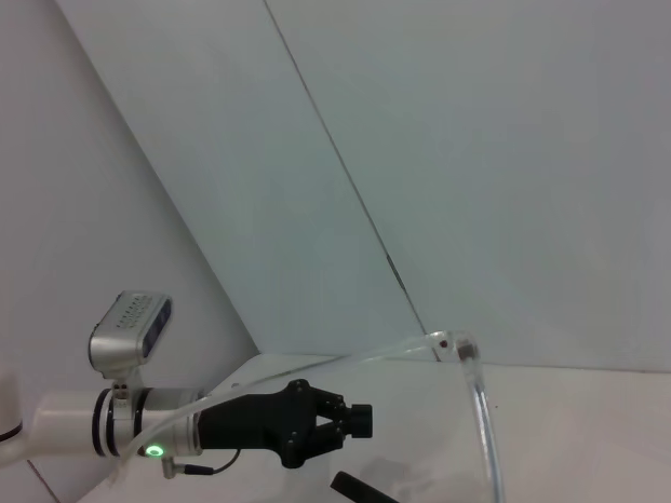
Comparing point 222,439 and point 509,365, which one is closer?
point 222,439

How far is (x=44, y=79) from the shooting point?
0.941m

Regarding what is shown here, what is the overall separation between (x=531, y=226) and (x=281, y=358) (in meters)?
0.562

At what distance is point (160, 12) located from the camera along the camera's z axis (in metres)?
0.807

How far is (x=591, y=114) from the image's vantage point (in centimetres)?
51.7

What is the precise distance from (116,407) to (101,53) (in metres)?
0.613

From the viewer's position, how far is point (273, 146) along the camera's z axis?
0.801m

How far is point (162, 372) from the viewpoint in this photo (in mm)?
1023

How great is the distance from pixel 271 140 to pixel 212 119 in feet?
0.354

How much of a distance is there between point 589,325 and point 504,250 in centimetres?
10.7

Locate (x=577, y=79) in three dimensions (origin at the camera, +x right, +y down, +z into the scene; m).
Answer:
(0.187, -0.133, 0.509)

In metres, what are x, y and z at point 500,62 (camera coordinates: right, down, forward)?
(0.136, -0.156, 0.542)

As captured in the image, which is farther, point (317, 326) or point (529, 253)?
point (317, 326)

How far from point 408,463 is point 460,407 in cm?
9.0

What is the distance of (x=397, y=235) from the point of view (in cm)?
74.0

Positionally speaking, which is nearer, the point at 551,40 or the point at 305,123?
the point at 551,40

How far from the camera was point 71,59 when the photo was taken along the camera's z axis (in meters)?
0.969

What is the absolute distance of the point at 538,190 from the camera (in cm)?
58.6

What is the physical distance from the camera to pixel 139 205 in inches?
40.02

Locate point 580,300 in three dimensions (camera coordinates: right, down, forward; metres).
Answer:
(0.232, 0.047, 0.621)

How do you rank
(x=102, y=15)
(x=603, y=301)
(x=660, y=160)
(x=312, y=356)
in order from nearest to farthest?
(x=660, y=160)
(x=603, y=301)
(x=102, y=15)
(x=312, y=356)

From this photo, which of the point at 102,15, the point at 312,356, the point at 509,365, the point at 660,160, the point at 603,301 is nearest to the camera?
the point at 660,160

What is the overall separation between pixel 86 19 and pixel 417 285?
1.944 ft
